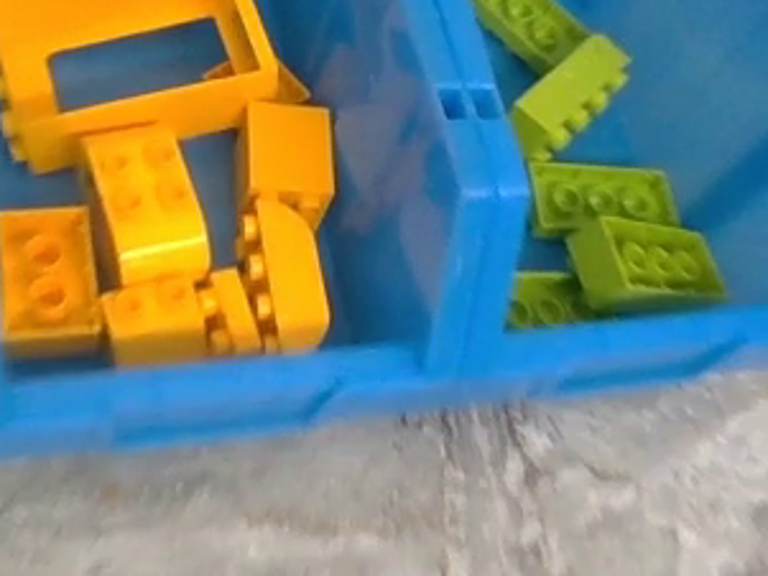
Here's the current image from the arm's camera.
(1) Picture-wise, is the orange legos up or down from the bin located at (228,401)?
Solution: up
(2) With an aperture of 0.06 metres, is the gripper wide enough for the orange legos?
Solution: yes
(3) Right or left? Which way must the orange legos be moved for it to appear horizontally centred in the photo?
Solution: right
(4) Left or right: in which direction does the bin located at (228,401) need to move to be horizontally centred, with the camera kept still?
Solution: right
